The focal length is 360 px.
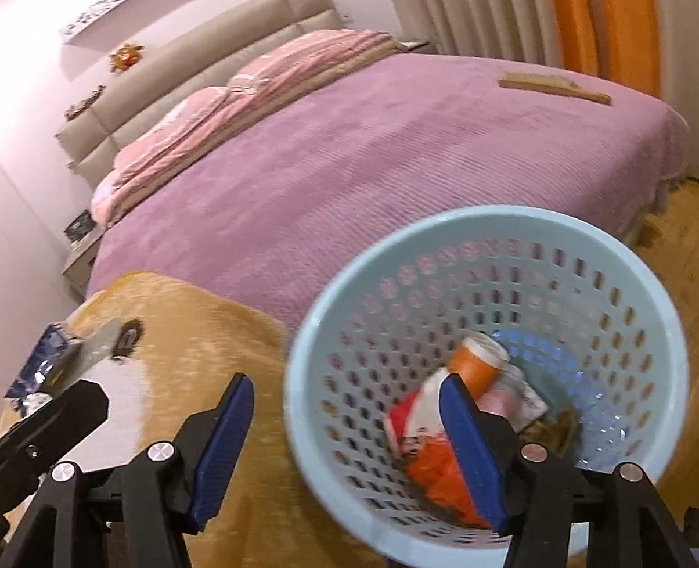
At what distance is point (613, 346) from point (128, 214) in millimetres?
1710

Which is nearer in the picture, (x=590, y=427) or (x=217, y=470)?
(x=217, y=470)

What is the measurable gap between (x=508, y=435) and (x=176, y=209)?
1.233 m

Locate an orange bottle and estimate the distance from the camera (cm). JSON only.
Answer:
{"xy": [478, 368], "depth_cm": 33.8}

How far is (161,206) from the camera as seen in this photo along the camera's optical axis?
121.5cm

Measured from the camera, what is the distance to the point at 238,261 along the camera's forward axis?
27.73 inches

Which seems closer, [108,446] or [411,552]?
[411,552]

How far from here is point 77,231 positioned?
192.3 centimetres

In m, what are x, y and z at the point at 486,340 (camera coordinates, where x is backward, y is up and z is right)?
(-0.365, -0.060, 0.148)

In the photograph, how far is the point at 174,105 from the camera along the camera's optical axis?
1.703m

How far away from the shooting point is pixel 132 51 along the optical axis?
1.526 m

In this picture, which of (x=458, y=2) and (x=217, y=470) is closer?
(x=217, y=470)

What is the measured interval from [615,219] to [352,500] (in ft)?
2.566

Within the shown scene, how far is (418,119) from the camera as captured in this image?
2.851ft

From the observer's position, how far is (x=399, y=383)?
361 millimetres

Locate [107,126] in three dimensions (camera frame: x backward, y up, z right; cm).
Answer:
(-161.1, 94.7, -143.2)

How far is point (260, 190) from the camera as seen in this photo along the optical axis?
90.6 cm

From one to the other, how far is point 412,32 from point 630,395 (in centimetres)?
270.7
